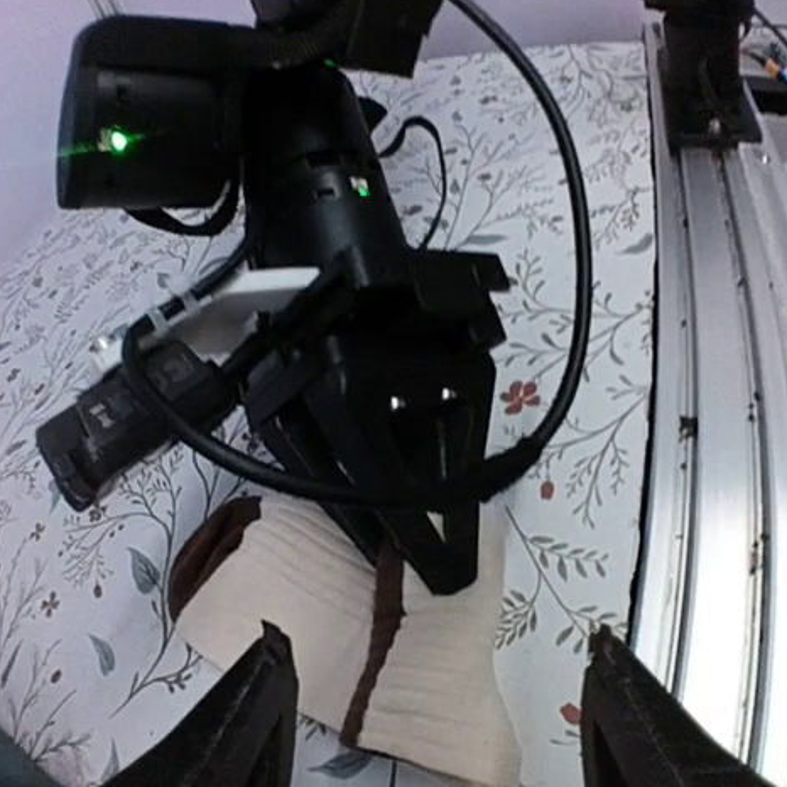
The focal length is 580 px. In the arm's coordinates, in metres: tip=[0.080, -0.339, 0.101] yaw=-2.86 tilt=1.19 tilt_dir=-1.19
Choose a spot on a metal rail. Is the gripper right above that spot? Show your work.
Metal rail: at (779, 399)
Spot straight below the gripper: (493, 714)
Offset right in the picture ≈ 0.126 m
Offset up in the picture ≈ 0.111 m
Picture right, in the arm's axes = (cos(yaw), sin(yaw)) = (cos(-2.86), sin(-2.86)) = (-0.961, -0.278)
Picture up, in the arm's axes = (-sin(yaw), cos(yaw)) = (0.278, -0.961)
Move = offset right × picture right + offset up × picture up = 0.126 × (-0.961, -0.278) + 0.111 × (0.278, -0.961) = (-0.090, -0.142) m
New position = tip + move = (0.080, -0.339) + (-0.090, -0.142) = (-0.010, -0.481) m
Length of the move = √((-0.090)² + (-0.142)²) = 0.168 m
Lined up (within 0.02 m)? 0.168 ≥ 0.02, so no
